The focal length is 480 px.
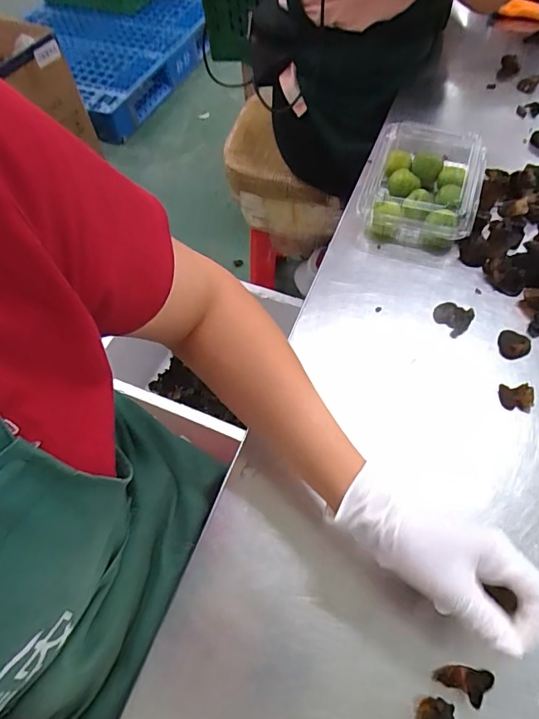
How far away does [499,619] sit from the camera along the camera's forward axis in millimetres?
301

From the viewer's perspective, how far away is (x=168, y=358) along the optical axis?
57.36 inches

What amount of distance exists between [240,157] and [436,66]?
446 mm

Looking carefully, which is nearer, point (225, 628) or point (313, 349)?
point (225, 628)

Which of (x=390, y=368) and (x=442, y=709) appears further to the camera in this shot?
(x=390, y=368)

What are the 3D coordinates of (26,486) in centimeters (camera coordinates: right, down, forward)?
(-11.5, 6.1, 22.6)

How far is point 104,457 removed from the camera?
0.283m

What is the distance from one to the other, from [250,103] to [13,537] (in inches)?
46.44

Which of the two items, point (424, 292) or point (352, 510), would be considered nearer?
point (352, 510)

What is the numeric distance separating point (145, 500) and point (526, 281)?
1.465 feet

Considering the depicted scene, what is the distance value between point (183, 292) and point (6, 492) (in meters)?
0.197

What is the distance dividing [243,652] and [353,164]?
833 millimetres

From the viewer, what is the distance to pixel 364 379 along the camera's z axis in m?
0.493

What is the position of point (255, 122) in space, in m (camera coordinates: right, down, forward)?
(-0.032, -0.560, 1.124)

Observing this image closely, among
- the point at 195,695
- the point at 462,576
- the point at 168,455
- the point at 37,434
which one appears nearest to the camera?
the point at 37,434

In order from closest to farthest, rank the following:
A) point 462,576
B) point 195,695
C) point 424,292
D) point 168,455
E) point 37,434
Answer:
point 37,434, point 462,576, point 195,695, point 168,455, point 424,292

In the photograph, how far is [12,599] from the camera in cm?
23.8

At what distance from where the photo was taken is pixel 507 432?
439 mm

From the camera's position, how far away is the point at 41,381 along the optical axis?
0.234 meters

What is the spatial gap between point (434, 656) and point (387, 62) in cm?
80.3

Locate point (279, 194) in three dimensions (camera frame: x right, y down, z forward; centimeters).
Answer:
(2.2, -35.5, 102.4)

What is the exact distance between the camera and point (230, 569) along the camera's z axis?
39.2 centimetres

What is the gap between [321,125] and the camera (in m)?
0.861
